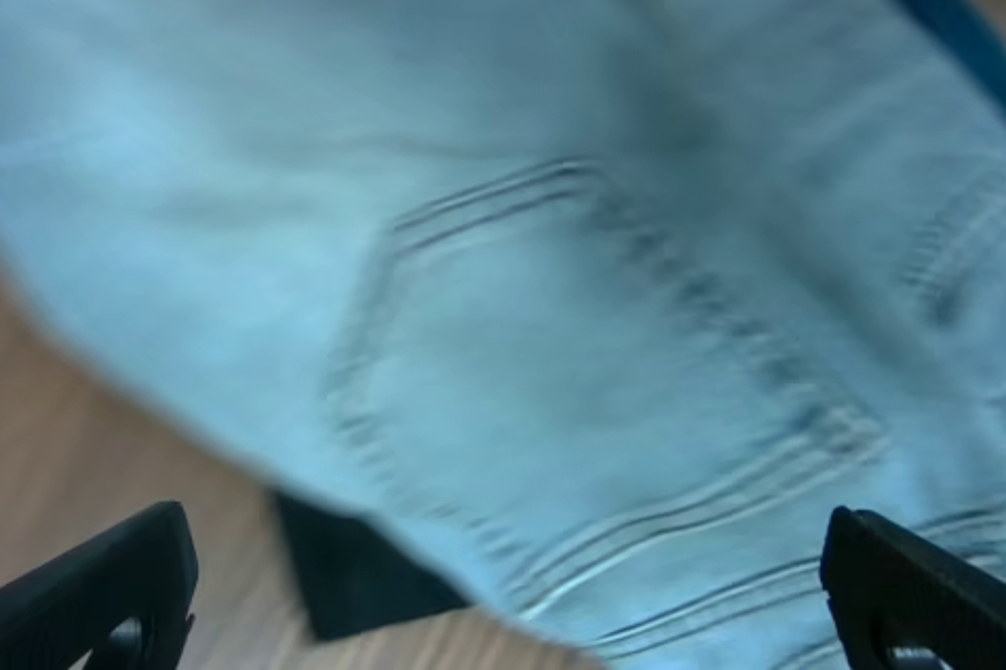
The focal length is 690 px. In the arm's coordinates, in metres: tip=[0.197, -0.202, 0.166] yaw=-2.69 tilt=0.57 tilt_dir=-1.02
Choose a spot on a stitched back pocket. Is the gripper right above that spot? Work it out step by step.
Stitched back pocket: at (593, 365)
Spot straight below the gripper: (548, 452)
Offset right in the picture ≈ 0.014 m
Offset up in the picture ≈ 0.027 m
Picture right, in the arm's axes = (cos(yaw), sin(yaw)) = (cos(-2.69), sin(-2.69)) = (-0.900, -0.436)
Picture up, in the arm's axes = (-sin(yaw), cos(yaw)) = (0.436, -0.900)
Move = offset right · picture right + offset up · picture up = 0.014 · (-0.900, -0.436) + 0.027 · (0.436, -0.900) = (-0.001, -0.030) m
Goal = tip + move = (0.197, -0.202) + (-0.001, -0.030) = (0.196, -0.232) m
Distance to move = √((-0.001)² + (-0.030)²) = 0.030 m
Lined up (within 0.02 m)? 0.030 ≥ 0.02, so no
